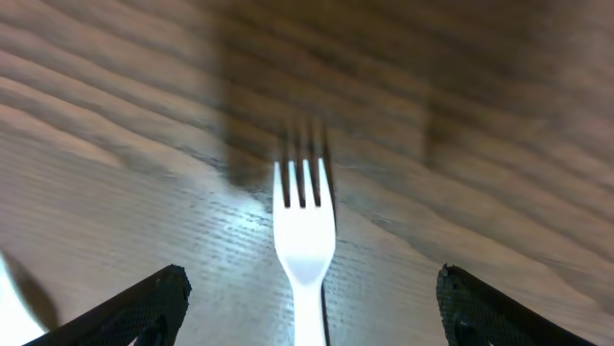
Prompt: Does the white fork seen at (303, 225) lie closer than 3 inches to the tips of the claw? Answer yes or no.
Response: yes

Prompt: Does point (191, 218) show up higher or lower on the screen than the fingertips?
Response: higher

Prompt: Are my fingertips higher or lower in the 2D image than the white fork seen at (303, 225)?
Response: lower

